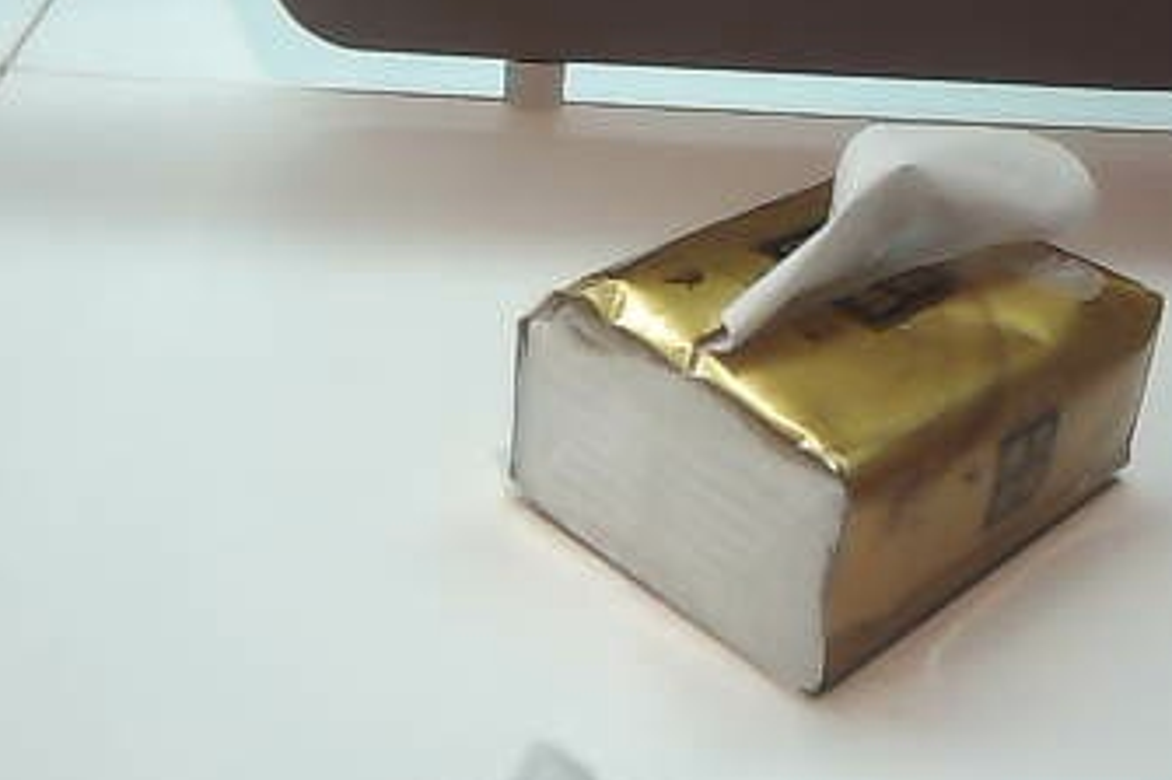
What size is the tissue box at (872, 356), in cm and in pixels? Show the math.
Physical span: about 13.5 cm
Edge pixels: (605, 554), (1030, 241)
Apparent span = sqrt((1030 - 605)^2 + (554 - 241)^2) = 528 px
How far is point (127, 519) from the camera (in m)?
0.38
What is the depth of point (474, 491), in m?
0.40
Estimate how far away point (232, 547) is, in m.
0.37
